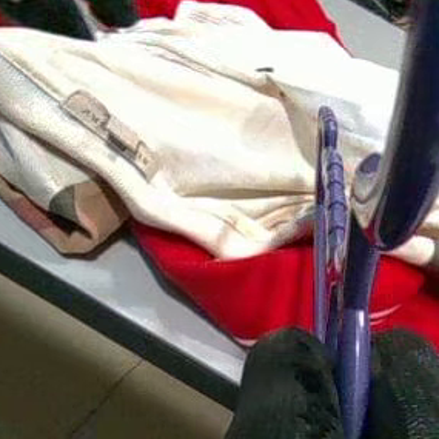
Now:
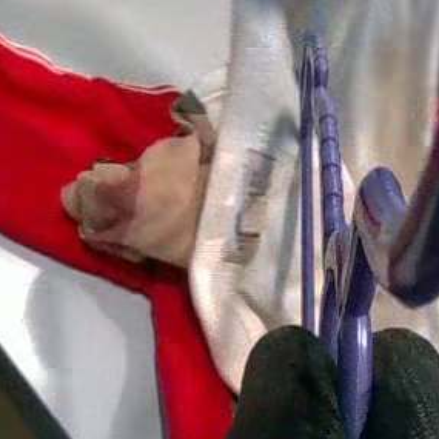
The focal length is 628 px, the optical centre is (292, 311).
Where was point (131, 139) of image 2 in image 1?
hidden
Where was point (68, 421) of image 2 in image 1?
[75, 281]
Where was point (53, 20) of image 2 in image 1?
out of view
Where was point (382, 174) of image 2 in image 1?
on the gripper
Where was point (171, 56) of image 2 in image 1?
out of view
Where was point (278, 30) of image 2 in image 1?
out of view
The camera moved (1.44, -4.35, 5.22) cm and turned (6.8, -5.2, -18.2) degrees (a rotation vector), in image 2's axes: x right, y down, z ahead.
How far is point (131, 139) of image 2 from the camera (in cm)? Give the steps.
Match in image 1: hidden, so can't triangulate
Depth by eye ≈ 33.7 cm
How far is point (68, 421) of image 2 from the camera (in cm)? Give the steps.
Match in image 1: (75, 281)
Lens distortion: small
Corrected for the turn = (75, 281) rotated by (-6.8, 5.2, 18.2) degrees = (145, 299)
Parallax in y = 299 - 421 = -122 px
Pixels from centre = 299 - 311 = -12 px
Depth = (focal length × move down - pixels from centre × move ahead) / parallax = (628 × (-4.35) - (-12) × 5.22) / (-122) = (-2731.8 - (-62.64)) / (-122) = -2669.16 / (-122) = 21.9 cm
